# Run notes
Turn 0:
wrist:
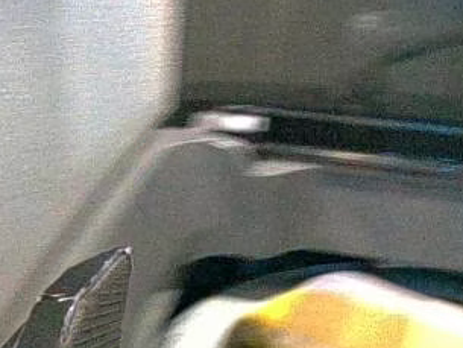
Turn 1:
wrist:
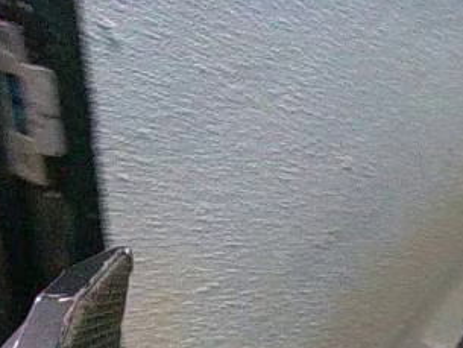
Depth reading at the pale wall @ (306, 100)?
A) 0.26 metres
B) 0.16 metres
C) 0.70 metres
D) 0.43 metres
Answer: D) 0.43 metres
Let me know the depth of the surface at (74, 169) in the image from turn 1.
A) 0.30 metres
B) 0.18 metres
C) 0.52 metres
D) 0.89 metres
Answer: A) 0.30 metres
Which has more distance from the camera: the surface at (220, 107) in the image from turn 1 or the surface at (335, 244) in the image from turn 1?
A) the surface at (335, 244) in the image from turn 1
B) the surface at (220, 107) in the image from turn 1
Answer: A) the surface at (335, 244) in the image from turn 1
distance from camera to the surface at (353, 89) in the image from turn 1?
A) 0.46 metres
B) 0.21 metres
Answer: A) 0.46 metres
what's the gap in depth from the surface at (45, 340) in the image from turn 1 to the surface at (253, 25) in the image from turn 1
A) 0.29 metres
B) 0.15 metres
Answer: A) 0.29 metres
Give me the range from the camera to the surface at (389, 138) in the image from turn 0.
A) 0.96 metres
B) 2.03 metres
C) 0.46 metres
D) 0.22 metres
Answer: C) 0.46 metres
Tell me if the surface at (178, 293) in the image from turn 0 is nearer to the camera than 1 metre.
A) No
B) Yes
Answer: B) Yes
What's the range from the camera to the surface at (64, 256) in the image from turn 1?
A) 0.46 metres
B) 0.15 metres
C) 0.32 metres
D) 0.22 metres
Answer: C) 0.32 metres
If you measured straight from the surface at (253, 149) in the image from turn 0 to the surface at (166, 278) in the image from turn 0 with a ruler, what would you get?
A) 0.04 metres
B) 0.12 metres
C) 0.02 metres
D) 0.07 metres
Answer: B) 0.12 metres
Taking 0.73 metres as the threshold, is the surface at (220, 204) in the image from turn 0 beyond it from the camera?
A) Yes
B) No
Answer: B) No
